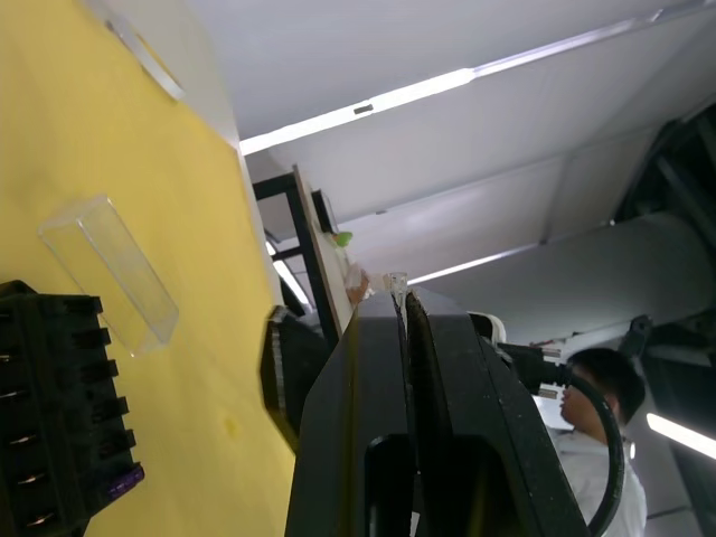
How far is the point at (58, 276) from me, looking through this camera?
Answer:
8.2 inches
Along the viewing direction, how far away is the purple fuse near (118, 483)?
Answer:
6.6 inches
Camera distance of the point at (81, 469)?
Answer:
6.2 inches
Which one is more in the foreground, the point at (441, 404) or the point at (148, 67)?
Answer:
the point at (441, 404)
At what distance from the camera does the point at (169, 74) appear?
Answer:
17.8 inches
